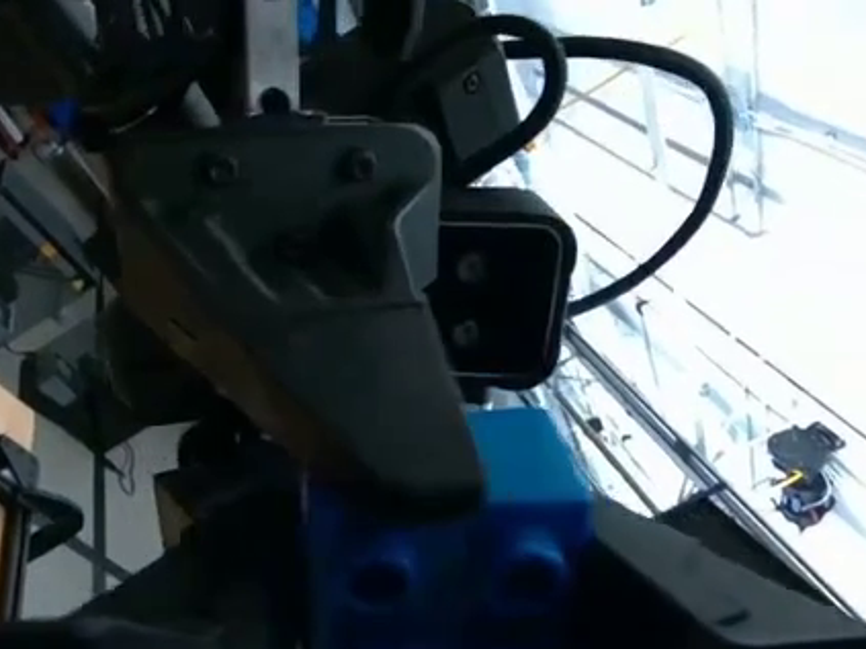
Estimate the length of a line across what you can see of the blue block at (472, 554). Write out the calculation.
Physical size ≈ 3.2 cm
Opposite edges: (309, 569), (582, 545)
Size in pixels = √((582 - 309)² + (569 - 545)²) = 274 px
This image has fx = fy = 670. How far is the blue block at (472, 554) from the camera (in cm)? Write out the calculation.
Depth = focal length × physical size / size in pixels = 670 × 3.2 / 274 = 7.8 cm
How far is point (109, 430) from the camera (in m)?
2.65
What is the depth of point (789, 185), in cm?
274.5
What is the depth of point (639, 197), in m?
3.54
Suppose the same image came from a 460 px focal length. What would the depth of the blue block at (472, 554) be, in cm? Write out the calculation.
Depth = focal length × physical size / size in pixels = 460 × 3.2 / 274 = 5.4 cm
